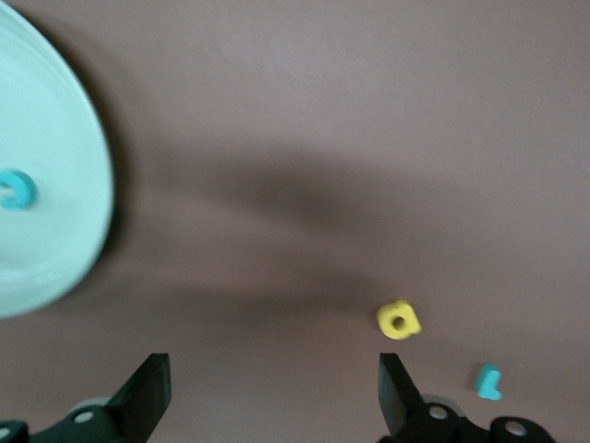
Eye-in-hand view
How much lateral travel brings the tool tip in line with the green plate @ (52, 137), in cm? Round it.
left 14 centimeters

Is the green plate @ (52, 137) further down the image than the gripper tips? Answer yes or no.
no

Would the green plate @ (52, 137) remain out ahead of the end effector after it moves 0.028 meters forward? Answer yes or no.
yes

